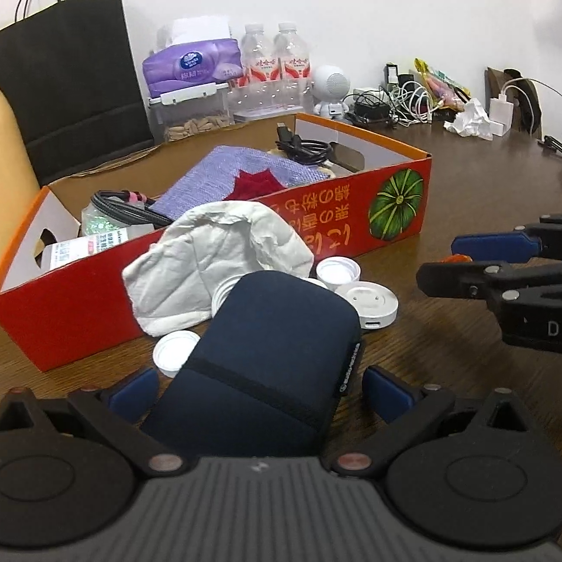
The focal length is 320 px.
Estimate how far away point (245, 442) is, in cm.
11.0
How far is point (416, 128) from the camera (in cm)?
55.3
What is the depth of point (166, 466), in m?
0.058
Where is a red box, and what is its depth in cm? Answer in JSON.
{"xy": [79, 306], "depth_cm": 16.6}
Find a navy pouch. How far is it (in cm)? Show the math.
Position in the image: (263, 358)
Endpoints: (199, 340), (332, 418)
Size in the image = √((332 − 199)² + (418 − 340)²) = 154 px
Actual size ≈ 6.6 cm
Distance from the camera = focal length × actual size ÷ size in the image = 320 × 6.6 ÷ 154 = 13.7 cm
